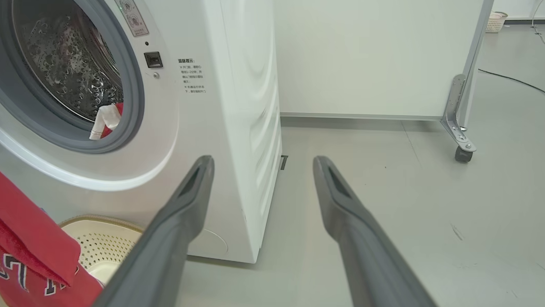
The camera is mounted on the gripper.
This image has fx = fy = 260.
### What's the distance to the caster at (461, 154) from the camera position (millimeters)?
823

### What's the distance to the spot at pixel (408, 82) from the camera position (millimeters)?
856

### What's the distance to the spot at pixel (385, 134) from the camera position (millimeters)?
974

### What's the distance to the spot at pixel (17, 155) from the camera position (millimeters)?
446

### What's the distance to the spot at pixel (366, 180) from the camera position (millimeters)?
784

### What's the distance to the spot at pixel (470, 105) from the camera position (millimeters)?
878

